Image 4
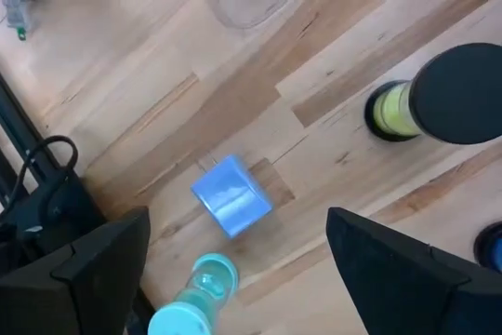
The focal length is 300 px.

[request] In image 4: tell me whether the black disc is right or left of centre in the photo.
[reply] right
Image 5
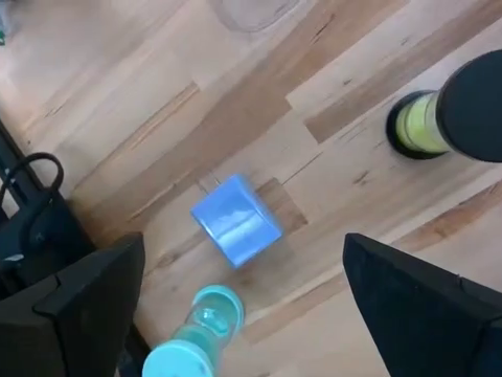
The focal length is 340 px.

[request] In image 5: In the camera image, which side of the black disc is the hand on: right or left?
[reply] left
